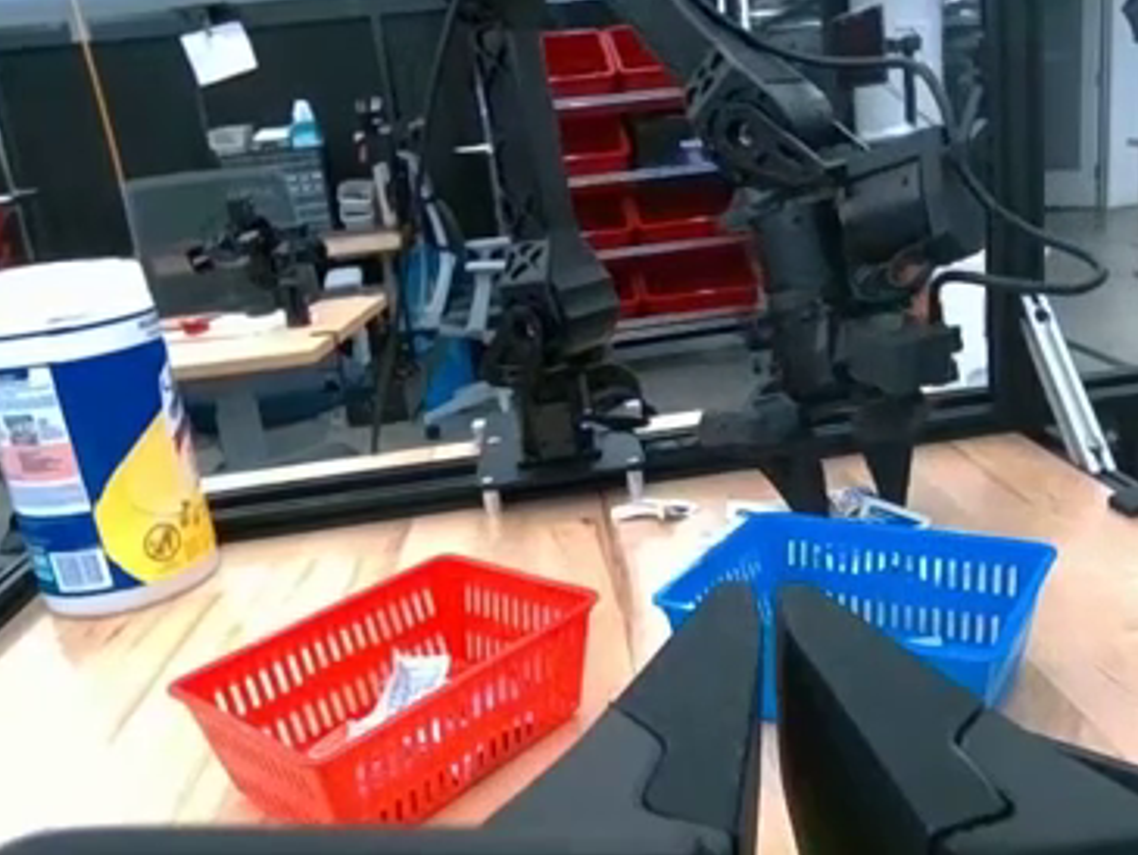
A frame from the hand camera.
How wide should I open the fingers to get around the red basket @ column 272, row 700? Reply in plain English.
I'd estimate 15.9 cm.
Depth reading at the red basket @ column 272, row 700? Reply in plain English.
Around 44.6 cm.
